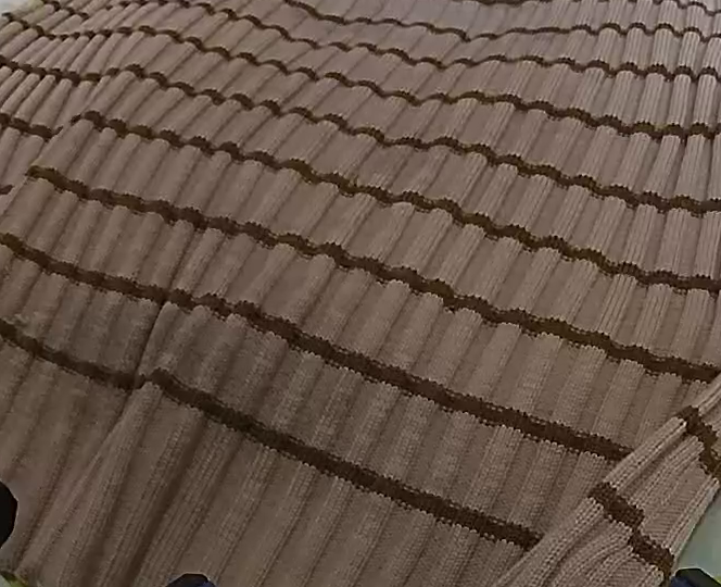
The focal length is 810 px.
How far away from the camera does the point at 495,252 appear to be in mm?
225

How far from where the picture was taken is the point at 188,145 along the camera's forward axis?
0.856 ft

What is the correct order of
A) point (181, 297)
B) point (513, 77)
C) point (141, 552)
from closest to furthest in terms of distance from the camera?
point (141, 552), point (181, 297), point (513, 77)

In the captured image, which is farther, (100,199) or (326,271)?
(100,199)

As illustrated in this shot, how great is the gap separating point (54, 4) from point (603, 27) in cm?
24.5

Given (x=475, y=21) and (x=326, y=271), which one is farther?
(x=475, y=21)

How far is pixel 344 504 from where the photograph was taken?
19.7 cm

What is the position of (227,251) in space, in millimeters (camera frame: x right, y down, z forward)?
(-39, -12, 233)

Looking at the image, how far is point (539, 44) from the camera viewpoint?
28.7 centimetres

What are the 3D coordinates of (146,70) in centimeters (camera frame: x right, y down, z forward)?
(-8.2, -8.5, 29.3)

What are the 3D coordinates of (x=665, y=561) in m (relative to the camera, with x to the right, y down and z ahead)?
(0.066, 0.058, 0.161)

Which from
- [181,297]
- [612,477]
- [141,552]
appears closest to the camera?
[612,477]

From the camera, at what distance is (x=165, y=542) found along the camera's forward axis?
0.199 meters

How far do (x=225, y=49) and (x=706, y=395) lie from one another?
0.713ft

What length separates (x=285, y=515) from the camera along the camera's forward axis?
0.199m

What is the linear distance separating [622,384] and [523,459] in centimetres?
3.2

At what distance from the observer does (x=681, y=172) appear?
0.763 ft

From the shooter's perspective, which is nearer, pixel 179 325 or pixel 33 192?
pixel 179 325

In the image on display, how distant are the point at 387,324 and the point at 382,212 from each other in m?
0.041

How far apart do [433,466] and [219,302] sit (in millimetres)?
75

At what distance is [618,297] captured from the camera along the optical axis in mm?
214

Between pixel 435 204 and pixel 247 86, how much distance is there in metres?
0.092

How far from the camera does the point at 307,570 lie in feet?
0.626
